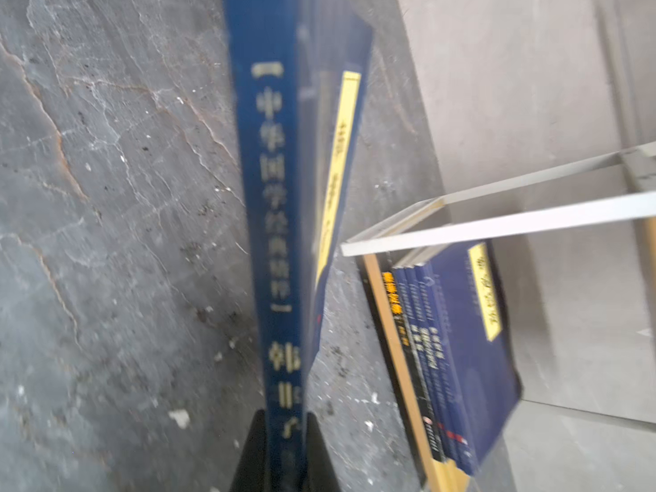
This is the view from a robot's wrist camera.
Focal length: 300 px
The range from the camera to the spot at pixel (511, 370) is 35.4 cm.
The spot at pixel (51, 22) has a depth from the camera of 14.3 cm.
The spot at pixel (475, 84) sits 50.7 cm from the camera.
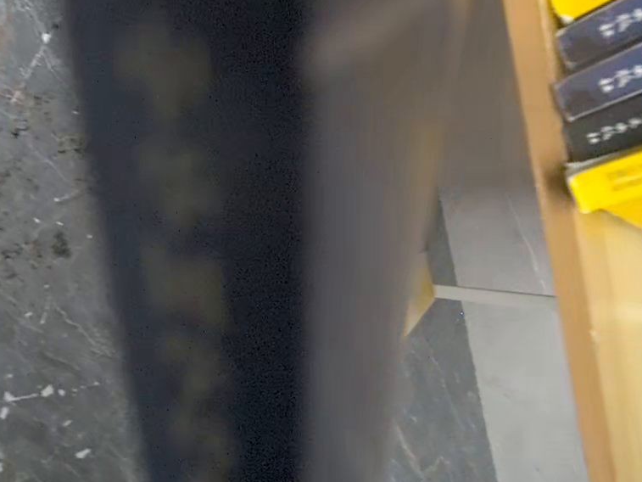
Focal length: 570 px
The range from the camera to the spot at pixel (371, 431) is 17.5 cm.
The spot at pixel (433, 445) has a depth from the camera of 58.6 cm.
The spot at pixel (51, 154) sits 26.3 cm from the camera.
